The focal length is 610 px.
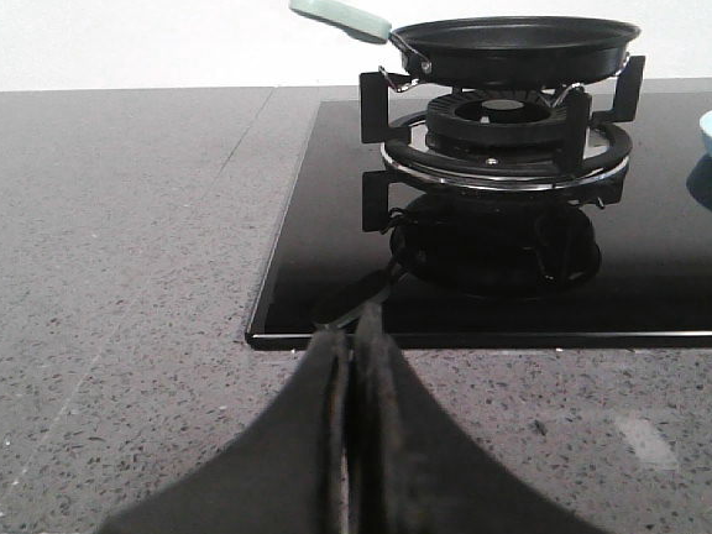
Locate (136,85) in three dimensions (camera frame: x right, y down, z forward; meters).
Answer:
(-0.251, -0.207, 0.695)

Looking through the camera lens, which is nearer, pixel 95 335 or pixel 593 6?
pixel 95 335

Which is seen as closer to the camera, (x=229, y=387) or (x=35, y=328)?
(x=229, y=387)

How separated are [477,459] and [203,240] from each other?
0.295 meters

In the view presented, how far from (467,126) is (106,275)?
0.239m

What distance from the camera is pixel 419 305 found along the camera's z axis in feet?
0.894

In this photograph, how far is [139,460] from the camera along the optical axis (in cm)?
20.4

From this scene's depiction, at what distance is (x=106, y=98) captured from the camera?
66.3 centimetres

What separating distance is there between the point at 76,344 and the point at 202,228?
116 millimetres

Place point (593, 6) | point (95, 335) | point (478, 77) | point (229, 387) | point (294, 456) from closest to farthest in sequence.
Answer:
point (294, 456)
point (229, 387)
point (95, 335)
point (478, 77)
point (593, 6)

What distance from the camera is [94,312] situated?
0.930 ft

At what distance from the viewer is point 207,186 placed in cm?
42.2

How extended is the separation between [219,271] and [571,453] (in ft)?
0.617

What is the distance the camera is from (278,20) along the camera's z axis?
66.3 centimetres

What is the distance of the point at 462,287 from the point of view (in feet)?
0.931

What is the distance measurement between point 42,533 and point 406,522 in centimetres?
16.3

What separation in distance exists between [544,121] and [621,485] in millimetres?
258

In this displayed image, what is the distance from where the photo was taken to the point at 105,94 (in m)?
0.675

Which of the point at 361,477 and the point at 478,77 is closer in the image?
the point at 361,477

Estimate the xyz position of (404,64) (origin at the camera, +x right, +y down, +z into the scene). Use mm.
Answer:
(32, -133, 398)

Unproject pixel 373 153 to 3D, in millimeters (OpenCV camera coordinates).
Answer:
(14, -87, 463)

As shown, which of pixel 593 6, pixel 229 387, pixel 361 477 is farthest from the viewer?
pixel 593 6

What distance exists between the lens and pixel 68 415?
22.4 centimetres
